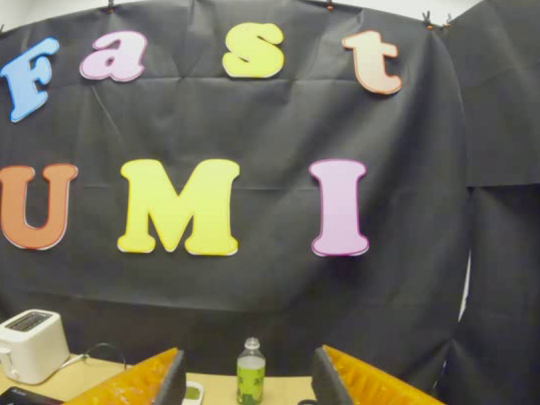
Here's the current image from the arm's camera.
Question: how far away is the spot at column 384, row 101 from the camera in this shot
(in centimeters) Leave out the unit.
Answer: 96.1

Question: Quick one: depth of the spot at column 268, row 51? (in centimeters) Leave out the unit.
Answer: 95.7

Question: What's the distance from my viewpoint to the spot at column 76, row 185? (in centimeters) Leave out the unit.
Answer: 85.1

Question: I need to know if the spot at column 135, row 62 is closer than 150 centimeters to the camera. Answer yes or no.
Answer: yes

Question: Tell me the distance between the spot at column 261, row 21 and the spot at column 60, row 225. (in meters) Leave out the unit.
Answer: 1.018

